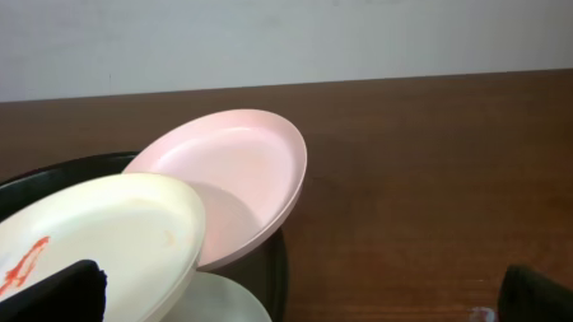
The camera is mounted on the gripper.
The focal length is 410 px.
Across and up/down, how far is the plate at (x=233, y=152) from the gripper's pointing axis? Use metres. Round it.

0.07 m to the left and 0.11 m down

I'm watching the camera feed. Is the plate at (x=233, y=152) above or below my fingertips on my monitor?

above

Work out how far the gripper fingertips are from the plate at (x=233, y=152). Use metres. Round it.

~0.31 m

